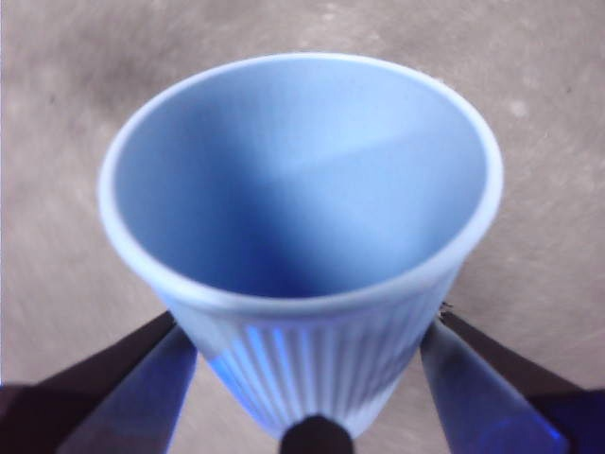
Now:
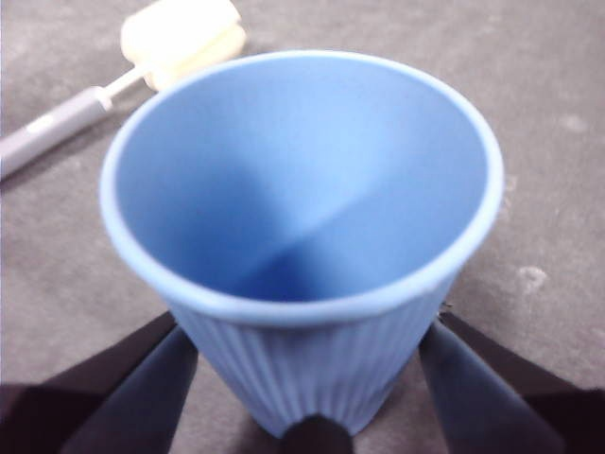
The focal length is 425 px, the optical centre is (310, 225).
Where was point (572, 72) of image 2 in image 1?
[550, 60]
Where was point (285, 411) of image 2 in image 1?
moved
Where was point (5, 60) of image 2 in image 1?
out of view
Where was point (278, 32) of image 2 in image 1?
out of view
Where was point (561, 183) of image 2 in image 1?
hidden
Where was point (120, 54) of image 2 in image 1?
out of view
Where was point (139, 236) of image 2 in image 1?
on the gripper
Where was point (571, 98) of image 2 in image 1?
[532, 85]
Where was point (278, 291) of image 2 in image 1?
hidden
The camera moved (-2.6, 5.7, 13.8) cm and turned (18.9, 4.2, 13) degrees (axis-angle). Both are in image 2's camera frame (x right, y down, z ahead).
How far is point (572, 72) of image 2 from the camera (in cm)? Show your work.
Match in image 1: (550, 60)
Lens distortion: small
Without the rotation = (550, 60) rotated by (-18.9, -4.2, -13) degrees = (470, 170)
Disparity in x = 470 - 572 = -102 px
Pixels from centre = 470 - 310 = 160 px
Depth = (focal length * move right - pixels from centre * move ahead) / disparity = (425 * (-2.6) - 160 * 13.8) / (-102) = (-1105 - 2208) / (-102) = -3313 / (-102) = 32.5 cm
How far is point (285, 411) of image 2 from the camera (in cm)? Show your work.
Match in image 1: it moved, so can't triangulate
Estimated depth ≈ 10.0 cm
